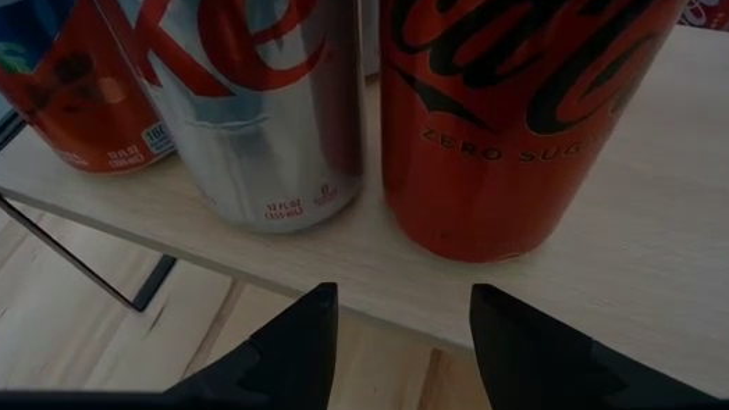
what's the side-to-side gap from the fingers to the red can at (519, 50)
Give it in cm.

1.7 cm right.

the depth at the red can at (519, 50) (cm)?

8.0 cm.

How far am I from the Diet Coke can at (238, 41), measured at the fingertips (cm)?

7.2 cm.

In the wrist-mounted camera's picture, how far above or below the tool's aim does the red can at (519, 50) appear (cm)?

5.8 cm up.

